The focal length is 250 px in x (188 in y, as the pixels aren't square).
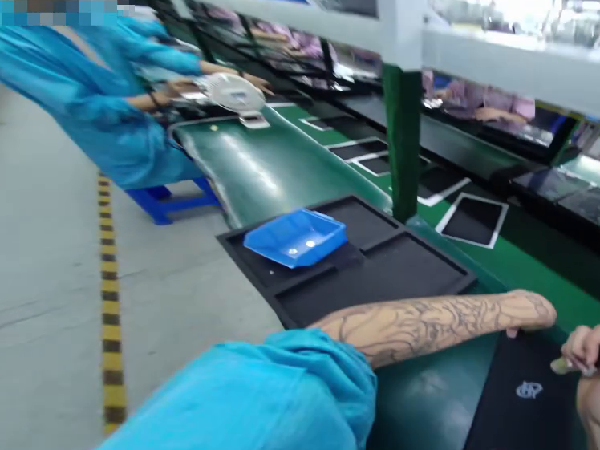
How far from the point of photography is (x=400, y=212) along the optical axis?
0.547 meters

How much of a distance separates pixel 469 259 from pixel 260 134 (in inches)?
40.90

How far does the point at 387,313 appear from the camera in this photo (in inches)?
9.19

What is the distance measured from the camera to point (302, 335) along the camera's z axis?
20.5cm

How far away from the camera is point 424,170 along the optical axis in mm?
747

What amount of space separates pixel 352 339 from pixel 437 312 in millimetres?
80

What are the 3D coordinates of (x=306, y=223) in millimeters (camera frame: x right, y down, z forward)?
(11, -3, 642)

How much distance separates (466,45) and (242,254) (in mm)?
594

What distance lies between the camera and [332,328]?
0.232 m

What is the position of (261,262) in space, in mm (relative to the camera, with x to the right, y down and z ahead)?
(-64, 98, 620)

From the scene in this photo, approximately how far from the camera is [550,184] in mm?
534

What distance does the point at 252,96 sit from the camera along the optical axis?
117.5 cm

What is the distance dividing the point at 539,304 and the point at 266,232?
528 mm

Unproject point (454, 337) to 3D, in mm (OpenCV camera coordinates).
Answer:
(133, 151, 219)

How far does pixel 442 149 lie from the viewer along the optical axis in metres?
1.166

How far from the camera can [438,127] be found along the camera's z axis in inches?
44.33

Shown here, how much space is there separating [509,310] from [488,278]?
204mm
